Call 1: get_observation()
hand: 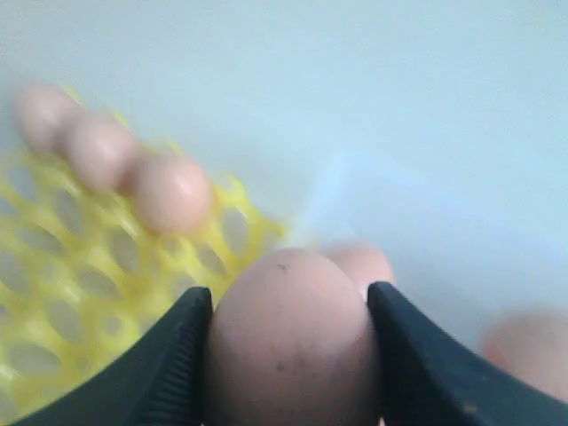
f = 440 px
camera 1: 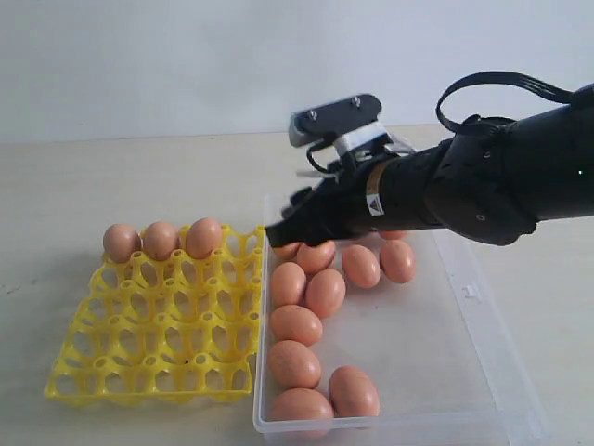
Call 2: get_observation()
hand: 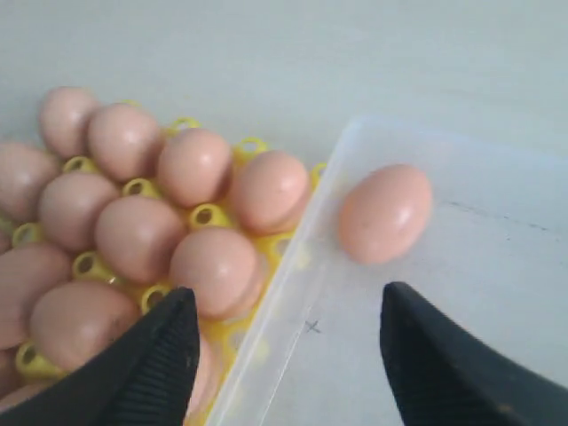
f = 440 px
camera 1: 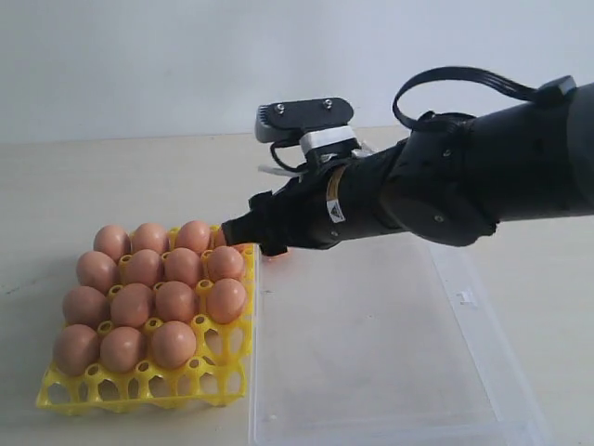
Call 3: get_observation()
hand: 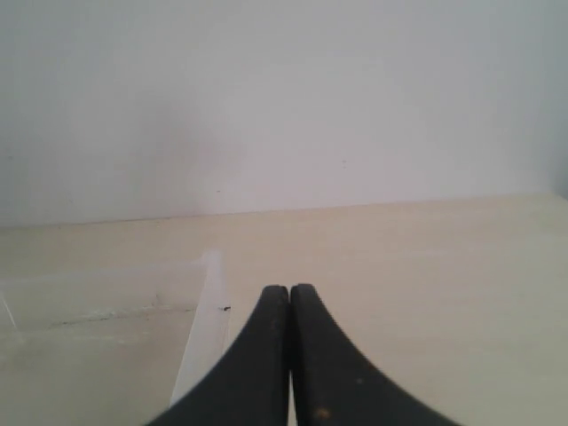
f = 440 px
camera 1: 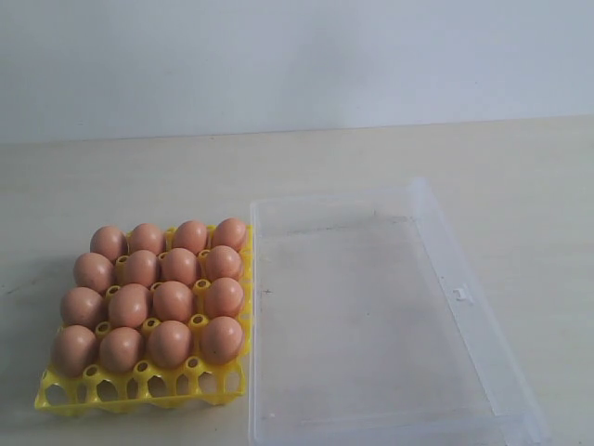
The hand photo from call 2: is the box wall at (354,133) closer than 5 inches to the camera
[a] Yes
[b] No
b
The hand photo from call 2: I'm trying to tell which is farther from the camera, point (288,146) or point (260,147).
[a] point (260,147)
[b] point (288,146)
b
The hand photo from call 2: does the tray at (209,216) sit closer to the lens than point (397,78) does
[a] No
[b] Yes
b
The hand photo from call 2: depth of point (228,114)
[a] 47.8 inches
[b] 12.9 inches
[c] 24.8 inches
b
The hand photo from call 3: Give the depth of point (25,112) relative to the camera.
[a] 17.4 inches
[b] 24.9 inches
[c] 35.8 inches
b
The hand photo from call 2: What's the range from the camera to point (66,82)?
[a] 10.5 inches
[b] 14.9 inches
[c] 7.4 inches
b
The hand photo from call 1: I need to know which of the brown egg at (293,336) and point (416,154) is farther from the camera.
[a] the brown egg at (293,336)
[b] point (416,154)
b
